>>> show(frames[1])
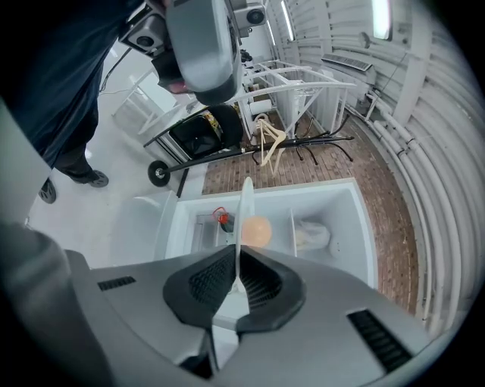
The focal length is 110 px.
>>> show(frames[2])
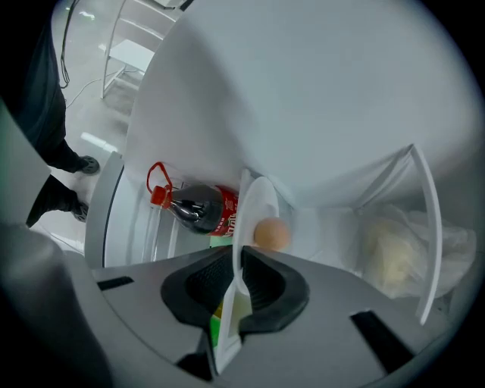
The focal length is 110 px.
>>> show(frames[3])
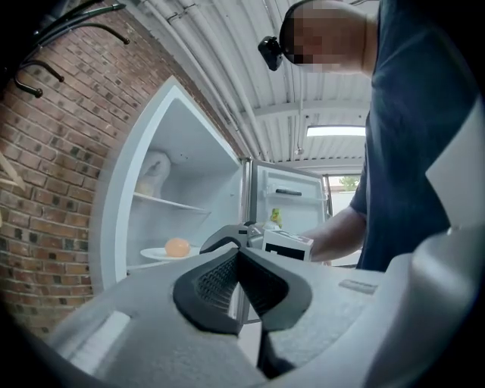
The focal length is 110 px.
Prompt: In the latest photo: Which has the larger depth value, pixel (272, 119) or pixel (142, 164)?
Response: Pixel (272, 119)

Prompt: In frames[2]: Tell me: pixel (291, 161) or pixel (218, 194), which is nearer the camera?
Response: Pixel (291, 161)

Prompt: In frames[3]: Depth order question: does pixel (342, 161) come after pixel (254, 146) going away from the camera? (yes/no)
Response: Yes

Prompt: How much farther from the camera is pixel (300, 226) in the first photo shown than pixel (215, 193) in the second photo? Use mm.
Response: 400 millimeters

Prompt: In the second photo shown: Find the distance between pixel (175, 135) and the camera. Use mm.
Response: 106 millimeters

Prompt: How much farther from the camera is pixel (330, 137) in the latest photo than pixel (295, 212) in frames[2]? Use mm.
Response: 1835 millimeters

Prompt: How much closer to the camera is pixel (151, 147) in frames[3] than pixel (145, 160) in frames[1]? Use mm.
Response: 570 millimeters

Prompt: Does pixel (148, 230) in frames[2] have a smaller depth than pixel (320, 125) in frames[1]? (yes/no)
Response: Yes

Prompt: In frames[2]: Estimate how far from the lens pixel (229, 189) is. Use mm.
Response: 232 millimeters

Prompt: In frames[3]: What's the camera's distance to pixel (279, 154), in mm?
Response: 3090 millimeters

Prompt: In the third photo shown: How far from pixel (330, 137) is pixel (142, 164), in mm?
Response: 3328 millimeters

